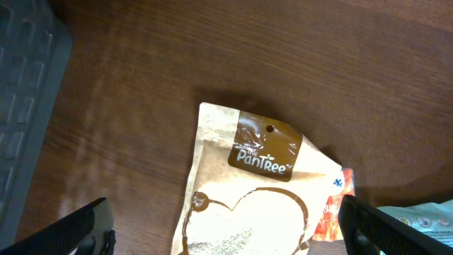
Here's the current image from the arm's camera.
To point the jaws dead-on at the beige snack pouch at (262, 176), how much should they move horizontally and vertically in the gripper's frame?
Right: 3.8 cm, down: 8.2 cm

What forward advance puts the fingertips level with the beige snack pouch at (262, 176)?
12.7 cm

